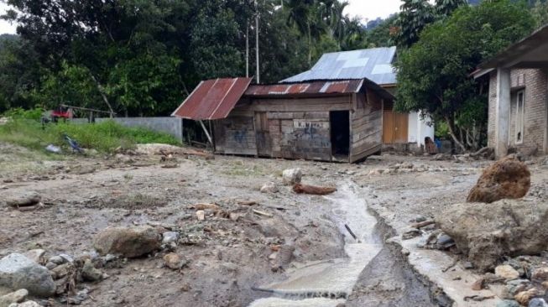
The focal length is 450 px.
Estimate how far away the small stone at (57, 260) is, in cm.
423.8
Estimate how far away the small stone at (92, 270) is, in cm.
405.5
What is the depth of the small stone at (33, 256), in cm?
424.6
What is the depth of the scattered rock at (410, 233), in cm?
568.0
